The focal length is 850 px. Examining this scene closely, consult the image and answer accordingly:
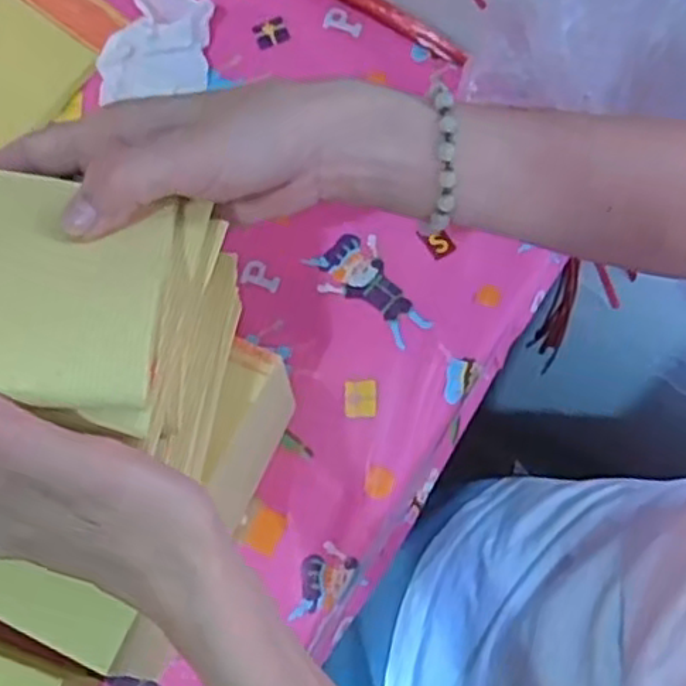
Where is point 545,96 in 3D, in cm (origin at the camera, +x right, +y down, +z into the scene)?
(10.5, -12.7, 45.1)

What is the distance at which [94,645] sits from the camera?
346 millimetres

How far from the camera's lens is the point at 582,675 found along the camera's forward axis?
18.20 inches

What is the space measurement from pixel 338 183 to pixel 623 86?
172 mm

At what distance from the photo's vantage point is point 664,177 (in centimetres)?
38.0

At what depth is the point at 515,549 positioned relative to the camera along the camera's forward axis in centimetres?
56.0

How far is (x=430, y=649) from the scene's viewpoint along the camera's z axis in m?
0.553

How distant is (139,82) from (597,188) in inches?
11.69

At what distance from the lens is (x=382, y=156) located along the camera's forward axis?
14.22 inches

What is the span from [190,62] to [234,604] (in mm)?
366

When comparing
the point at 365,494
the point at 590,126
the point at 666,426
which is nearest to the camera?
the point at 590,126

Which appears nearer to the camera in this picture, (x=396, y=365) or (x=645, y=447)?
(x=396, y=365)

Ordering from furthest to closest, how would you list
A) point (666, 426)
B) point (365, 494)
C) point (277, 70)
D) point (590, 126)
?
point (666, 426), point (277, 70), point (365, 494), point (590, 126)

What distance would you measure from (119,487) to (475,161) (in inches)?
8.08

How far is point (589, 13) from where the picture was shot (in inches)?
16.12

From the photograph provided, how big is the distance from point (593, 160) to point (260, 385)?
0.178 metres

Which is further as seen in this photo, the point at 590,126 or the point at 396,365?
the point at 396,365

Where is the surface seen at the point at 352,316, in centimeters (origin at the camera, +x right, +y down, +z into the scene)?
(0.6, -1.5, 49.0)

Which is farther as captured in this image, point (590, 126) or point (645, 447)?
point (645, 447)

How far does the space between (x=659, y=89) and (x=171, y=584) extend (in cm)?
34.0

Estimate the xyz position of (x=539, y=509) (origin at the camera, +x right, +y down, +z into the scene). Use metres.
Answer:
(0.135, 0.116, 0.578)

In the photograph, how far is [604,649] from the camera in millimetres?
456

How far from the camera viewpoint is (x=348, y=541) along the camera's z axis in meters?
0.449
